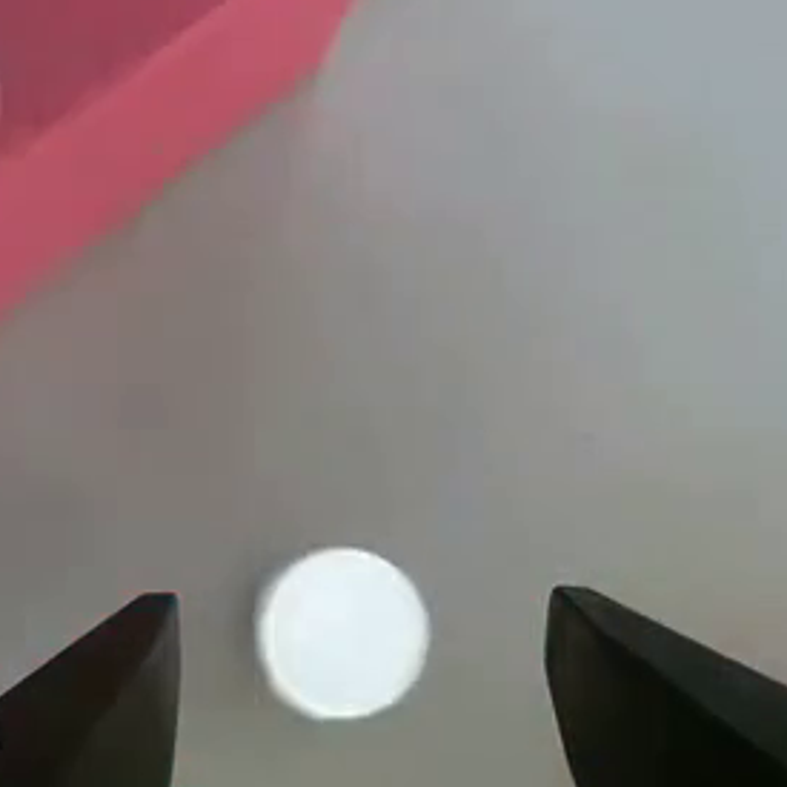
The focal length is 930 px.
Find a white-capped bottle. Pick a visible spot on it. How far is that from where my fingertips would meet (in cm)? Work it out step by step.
Where the fingertips would meet: at (386, 637), depth ≈ 10.9 cm
White-capped bottle: at (344, 636), depth ≈ 20.3 cm
Ahead = object depth - fingertip depth = 20.3 - 10.9 = 9.4 cm
Right of the fingertips ≈ 0.0 cm
Down from the fingertips ≈ 1.6 cm
Distance = √(ahead² + right² + down²) = √(9.4² + 0.0² + 1.6²) = 9.5 cm
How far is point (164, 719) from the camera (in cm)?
9.6
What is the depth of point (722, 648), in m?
0.209
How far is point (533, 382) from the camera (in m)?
0.210
